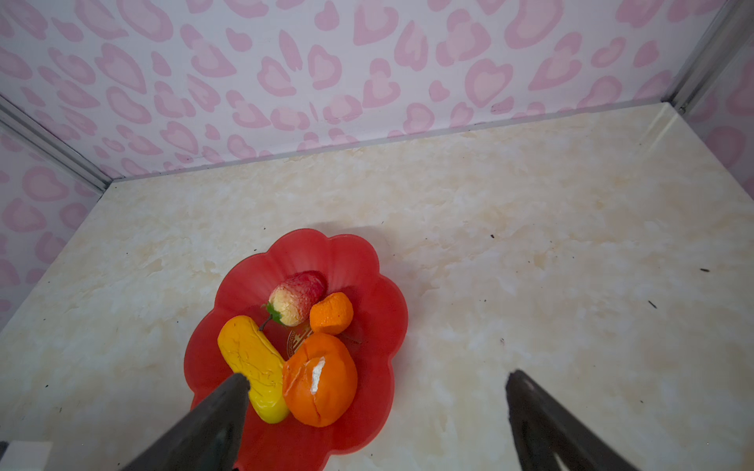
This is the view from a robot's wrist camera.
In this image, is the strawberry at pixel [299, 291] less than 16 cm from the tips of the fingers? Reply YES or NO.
NO
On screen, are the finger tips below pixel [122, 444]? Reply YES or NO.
NO
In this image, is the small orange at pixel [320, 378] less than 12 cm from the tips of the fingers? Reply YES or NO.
NO
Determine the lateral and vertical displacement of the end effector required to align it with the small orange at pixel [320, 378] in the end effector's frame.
left 4.8 cm, then down 13.2 cm
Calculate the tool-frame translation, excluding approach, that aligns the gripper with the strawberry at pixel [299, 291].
left 8.8 cm, then down 11.4 cm
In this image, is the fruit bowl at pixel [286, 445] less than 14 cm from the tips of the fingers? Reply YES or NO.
NO
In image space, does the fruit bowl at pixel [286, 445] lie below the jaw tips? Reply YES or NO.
YES
